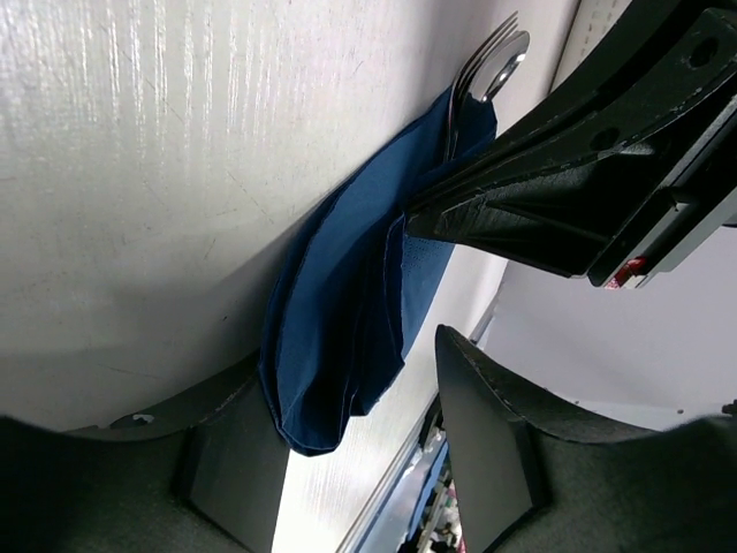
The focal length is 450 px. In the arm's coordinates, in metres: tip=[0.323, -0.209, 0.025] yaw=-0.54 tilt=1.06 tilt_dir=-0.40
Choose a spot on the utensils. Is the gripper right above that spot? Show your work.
Utensils: at (489, 63)
Going straight down, the gripper lands at: (328, 318)
Gap right in the image ≈ 0.130 m
Gap up in the image ≈ 0.048 m
Image right, in the arm's axes = (cos(yaw), sin(yaw)) = (cos(-0.54), sin(-0.54)) = (0.858, -0.514)
Image up, in the arm's axes = (-sin(yaw), cos(yaw)) = (0.514, 0.858)
Move = gap right * image right + gap up * image up = 0.130 * (0.858, -0.514) + 0.048 * (0.514, 0.858) = (0.136, -0.026) m
New position = tip + move = (0.323, -0.209) + (0.136, -0.026) = (0.459, -0.235) m
Distance to move = sqrt(0.136^2 + (-0.026)^2) = 0.138 m
Lined up (within 0.02 m)? 0.138 >= 0.02, so no
